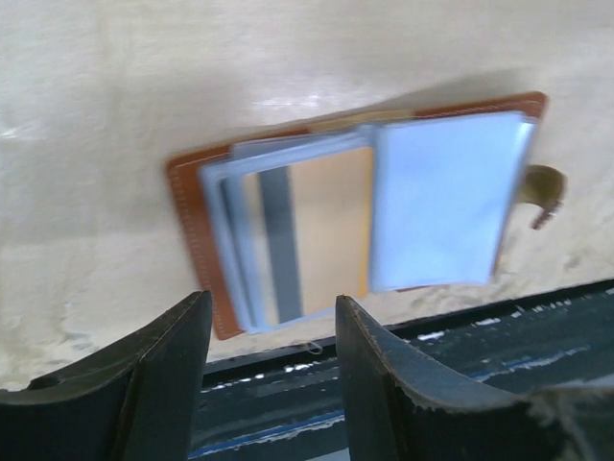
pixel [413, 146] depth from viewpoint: 0.17 m
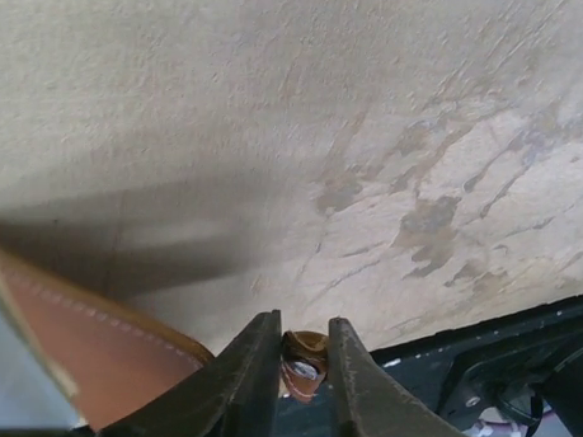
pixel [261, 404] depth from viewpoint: 0.10 m
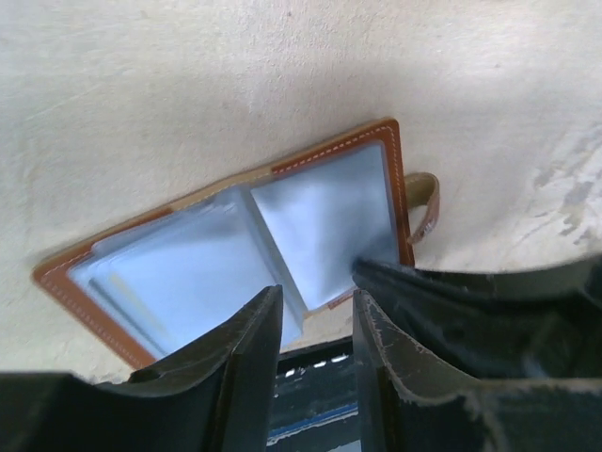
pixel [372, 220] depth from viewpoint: 0.20 m
